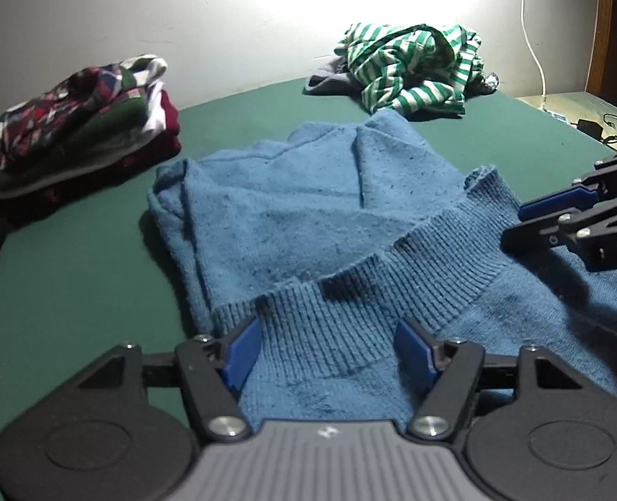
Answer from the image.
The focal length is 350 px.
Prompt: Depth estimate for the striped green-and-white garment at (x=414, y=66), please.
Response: 389 mm

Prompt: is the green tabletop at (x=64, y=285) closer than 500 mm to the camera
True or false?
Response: true

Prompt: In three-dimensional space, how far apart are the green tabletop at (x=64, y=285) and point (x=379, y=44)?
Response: 470 mm

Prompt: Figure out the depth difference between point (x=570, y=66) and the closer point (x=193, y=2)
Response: 412 mm

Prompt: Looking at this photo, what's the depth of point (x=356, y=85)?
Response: 468 mm

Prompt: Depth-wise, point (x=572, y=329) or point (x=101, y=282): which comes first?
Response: point (x=572, y=329)

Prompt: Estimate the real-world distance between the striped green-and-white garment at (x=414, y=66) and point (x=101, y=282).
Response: 425 mm

